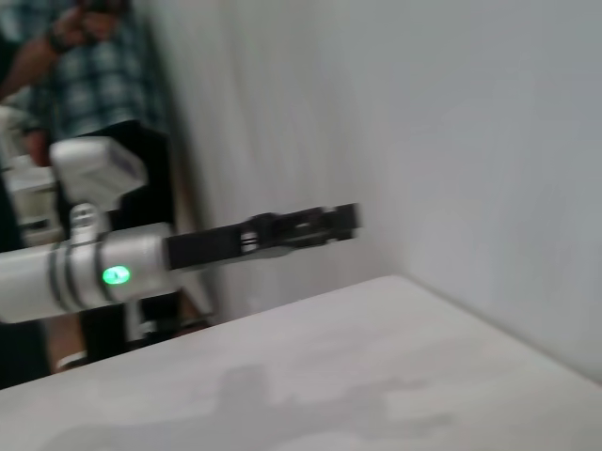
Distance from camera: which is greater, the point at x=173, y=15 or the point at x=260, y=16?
the point at x=173, y=15
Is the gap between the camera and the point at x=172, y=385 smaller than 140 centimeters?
yes
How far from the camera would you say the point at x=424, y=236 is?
67.0 centimeters
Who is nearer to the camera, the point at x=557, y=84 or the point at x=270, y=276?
the point at x=557, y=84
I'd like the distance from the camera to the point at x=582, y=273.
47.9 centimeters
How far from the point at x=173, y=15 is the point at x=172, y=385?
102.3 centimeters
